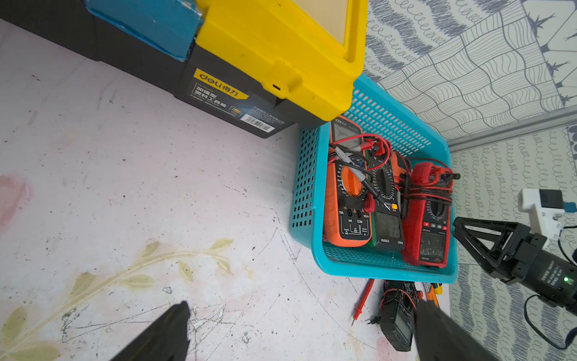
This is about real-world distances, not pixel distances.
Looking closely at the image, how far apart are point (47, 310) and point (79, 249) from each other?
0.049 meters

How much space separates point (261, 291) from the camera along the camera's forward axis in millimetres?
315

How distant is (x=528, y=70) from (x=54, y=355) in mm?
795

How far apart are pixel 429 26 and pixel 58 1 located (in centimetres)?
48.3

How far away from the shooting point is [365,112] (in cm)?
39.9

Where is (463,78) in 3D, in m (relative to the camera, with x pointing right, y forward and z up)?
(0.377, 0.490, 0.206)

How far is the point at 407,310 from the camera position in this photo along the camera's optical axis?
0.416 meters

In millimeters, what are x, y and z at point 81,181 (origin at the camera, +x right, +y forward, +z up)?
(-195, 238, -1)

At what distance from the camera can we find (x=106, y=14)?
17.3 cm

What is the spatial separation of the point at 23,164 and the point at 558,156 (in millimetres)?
940

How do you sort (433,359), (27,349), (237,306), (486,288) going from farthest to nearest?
(486,288), (237,306), (27,349), (433,359)

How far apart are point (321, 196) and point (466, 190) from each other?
0.675m

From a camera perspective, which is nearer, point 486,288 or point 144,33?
point 144,33

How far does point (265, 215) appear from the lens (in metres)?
0.338

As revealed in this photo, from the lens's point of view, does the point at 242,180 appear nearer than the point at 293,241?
Yes

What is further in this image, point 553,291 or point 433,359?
point 553,291

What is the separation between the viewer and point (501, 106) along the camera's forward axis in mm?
552

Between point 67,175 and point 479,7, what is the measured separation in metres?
0.577

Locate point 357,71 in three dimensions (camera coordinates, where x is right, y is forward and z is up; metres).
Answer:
(0.062, 0.209, 0.091)

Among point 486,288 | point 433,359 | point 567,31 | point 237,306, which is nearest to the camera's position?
point 433,359

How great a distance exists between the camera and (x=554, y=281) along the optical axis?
0.981 ft

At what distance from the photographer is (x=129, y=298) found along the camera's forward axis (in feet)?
0.792

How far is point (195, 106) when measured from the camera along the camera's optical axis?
0.301 meters
